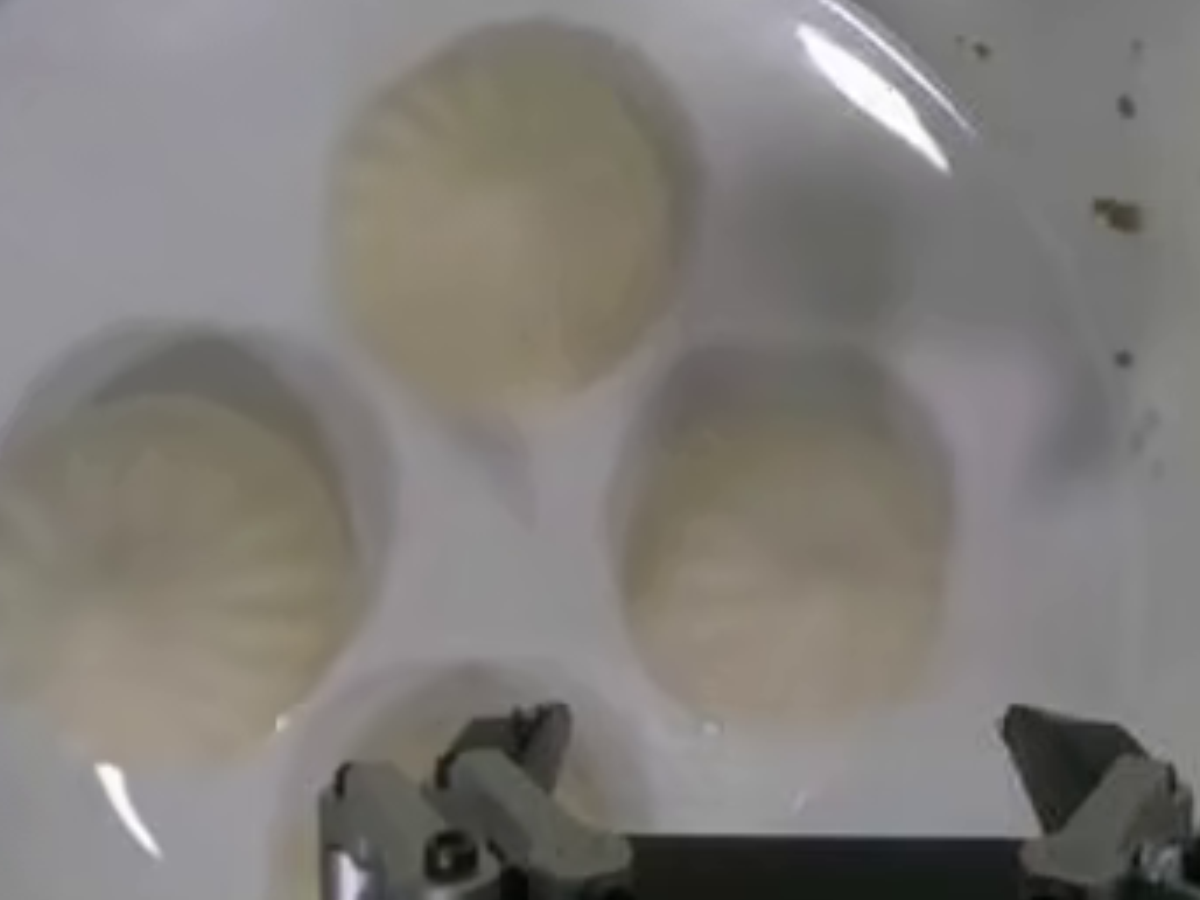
Operator: Test: the baozi width greater than 21 cm? (yes/no)
Robot: No.
